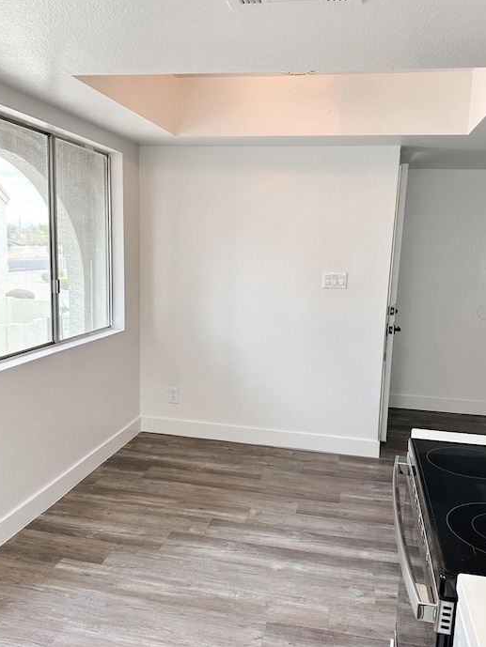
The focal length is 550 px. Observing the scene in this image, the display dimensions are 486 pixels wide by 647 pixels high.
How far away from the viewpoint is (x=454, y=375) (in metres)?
5.15

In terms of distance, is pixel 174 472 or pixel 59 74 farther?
pixel 174 472

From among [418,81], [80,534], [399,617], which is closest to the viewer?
[399,617]

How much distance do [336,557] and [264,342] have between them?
1.75 m

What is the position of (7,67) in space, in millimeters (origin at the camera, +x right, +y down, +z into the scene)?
(-994, -1081, 2356)

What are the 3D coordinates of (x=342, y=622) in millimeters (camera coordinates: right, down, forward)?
(414, 1241, 2259)

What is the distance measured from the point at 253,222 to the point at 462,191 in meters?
2.13

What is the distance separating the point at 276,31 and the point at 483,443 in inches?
63.2

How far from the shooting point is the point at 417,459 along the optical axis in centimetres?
177

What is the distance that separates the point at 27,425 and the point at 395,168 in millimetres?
2814

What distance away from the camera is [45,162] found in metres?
3.10

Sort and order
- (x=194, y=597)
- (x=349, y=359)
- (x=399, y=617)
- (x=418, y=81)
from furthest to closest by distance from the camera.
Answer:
(x=349, y=359) > (x=418, y=81) > (x=194, y=597) > (x=399, y=617)

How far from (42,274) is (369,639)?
2.42 meters

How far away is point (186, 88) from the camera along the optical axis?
366 centimetres

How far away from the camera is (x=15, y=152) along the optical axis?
9.33 ft

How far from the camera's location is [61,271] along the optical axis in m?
3.30

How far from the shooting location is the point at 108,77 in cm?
276

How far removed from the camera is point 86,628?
7.12 feet

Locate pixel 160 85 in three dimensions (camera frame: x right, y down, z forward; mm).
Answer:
(-502, -1444, 3392)

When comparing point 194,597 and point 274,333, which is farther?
point 274,333

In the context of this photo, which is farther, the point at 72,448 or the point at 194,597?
the point at 72,448

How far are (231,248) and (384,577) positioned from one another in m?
2.43

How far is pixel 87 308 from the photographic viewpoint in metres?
3.68
